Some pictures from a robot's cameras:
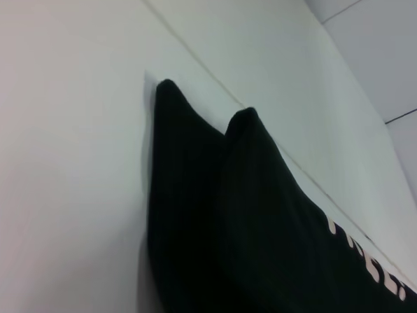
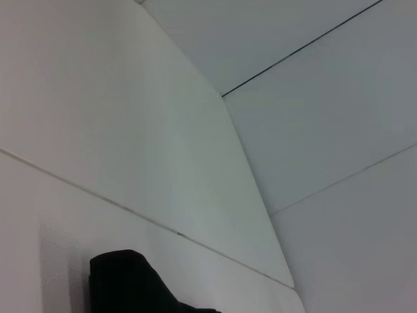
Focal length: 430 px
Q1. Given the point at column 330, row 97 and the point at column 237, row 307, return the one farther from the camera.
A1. In terms of distance to the camera, between the point at column 330, row 97 and the point at column 237, row 307 the larger belongs to the point at column 330, row 97.

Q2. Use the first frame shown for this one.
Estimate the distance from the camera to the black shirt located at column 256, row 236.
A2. The photo places the black shirt located at column 256, row 236 at a depth of 11.0 inches.

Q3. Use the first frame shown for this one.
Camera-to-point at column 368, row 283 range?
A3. Relative to the camera, the point at column 368, row 283 sits at a depth of 16.2 inches.

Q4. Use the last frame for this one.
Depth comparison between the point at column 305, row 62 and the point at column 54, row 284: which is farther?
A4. Looking at the point at column 305, row 62 and the point at column 54, row 284, the one further back is the point at column 305, row 62.

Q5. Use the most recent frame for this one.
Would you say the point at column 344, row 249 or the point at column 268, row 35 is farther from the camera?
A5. Of the point at column 344, row 249 and the point at column 268, row 35, the one with the larger depth is the point at column 268, row 35.

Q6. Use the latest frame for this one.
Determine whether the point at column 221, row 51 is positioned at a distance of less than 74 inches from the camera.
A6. Yes

